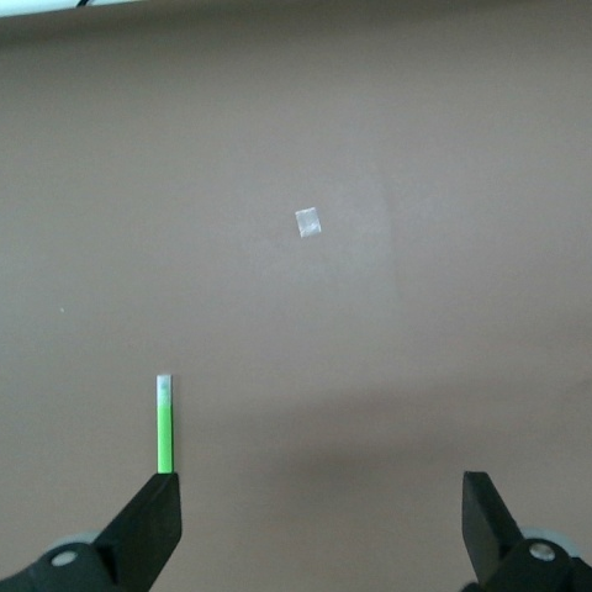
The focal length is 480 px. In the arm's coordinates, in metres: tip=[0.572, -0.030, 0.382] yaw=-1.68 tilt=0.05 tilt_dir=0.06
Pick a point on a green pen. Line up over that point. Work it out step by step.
Green pen: at (164, 381)
Where the gripper would land: (348, 343)
Offset right in the picture: about -0.215 m
Offset up in the picture: about -0.040 m
Picture right, in the arm's axes = (cos(yaw), sin(yaw)) = (cos(-1.68), sin(-1.68)) = (-0.109, -0.994)
Picture up, in the arm's axes = (-sin(yaw), cos(yaw)) = (0.994, -0.109)
Move = offset right * picture right + offset up * picture up = -0.215 * (-0.109, -0.994) + (-0.040) * (0.994, -0.109) = (-0.016, 0.218) m
New position = tip + move = (0.572, -0.030) + (-0.016, 0.218) = (0.556, 0.188) m
Length of the move = sqrt((-0.016)^2 + 0.218^2) = 0.219 m
Lined up already (within 0.02 m)? 0.219 >= 0.02, so no
